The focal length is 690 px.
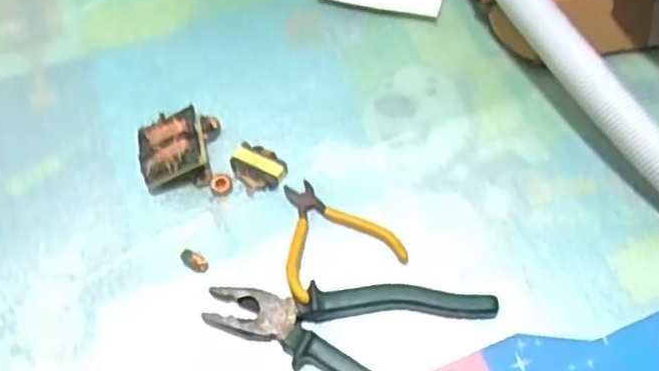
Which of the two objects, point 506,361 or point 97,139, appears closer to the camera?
point 506,361

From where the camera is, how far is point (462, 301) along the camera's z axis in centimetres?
47.4

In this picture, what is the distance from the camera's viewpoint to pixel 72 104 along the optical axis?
0.578 m

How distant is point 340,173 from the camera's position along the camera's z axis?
1.775ft

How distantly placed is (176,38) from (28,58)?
0.130 meters

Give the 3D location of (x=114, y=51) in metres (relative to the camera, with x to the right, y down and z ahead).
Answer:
(-0.187, -0.117, 0.604)

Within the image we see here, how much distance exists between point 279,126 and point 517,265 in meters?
0.214

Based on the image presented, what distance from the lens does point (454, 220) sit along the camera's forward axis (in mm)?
525

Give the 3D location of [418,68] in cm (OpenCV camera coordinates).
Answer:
(7.5, -9.9, 58.5)

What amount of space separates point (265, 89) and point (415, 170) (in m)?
0.145

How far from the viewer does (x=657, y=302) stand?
487 mm

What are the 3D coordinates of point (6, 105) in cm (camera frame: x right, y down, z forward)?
(-27.1, -6.7, 58.0)

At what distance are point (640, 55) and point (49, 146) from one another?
491mm

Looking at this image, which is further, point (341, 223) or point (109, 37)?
point (109, 37)

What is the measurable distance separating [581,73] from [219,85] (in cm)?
28.7

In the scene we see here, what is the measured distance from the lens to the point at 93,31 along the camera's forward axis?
61.5 cm

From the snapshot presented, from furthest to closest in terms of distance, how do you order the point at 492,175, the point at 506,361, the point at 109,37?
the point at 109,37, the point at 492,175, the point at 506,361

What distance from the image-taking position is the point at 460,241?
516mm

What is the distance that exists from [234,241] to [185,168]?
66mm

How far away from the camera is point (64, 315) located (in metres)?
0.496

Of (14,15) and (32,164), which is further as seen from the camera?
(14,15)

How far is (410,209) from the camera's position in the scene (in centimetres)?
52.8

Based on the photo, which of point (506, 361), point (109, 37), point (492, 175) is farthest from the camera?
point (109, 37)
